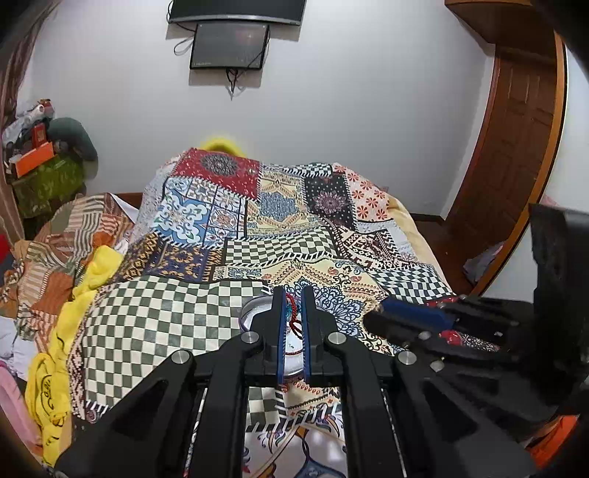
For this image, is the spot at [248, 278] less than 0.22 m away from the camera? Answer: Nope
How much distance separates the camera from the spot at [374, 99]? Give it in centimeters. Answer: Roughly 121.6 cm
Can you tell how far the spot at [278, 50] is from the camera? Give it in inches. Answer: Roughly 37.0 in
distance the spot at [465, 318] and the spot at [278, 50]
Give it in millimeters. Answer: Roughly 1390 mm
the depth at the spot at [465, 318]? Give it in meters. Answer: Roughly 0.117 m
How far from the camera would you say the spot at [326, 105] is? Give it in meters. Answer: Roughly 1.205 m
